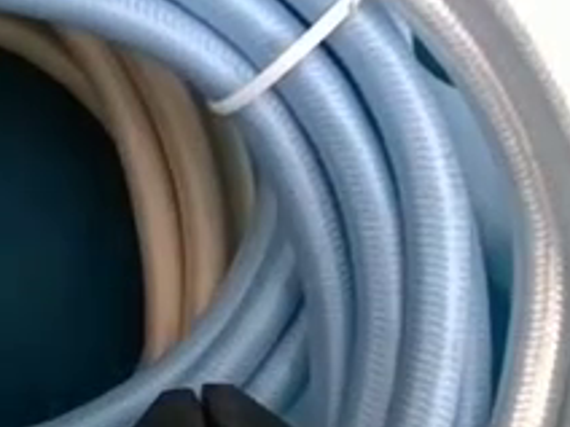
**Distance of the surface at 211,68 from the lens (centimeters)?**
11 centimeters

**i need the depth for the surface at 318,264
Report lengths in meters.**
0.12 meters

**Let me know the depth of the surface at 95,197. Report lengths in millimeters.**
145 millimeters

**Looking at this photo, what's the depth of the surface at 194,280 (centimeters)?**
13 centimeters

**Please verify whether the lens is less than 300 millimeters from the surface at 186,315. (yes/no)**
yes

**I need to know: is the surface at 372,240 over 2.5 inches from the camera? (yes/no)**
yes

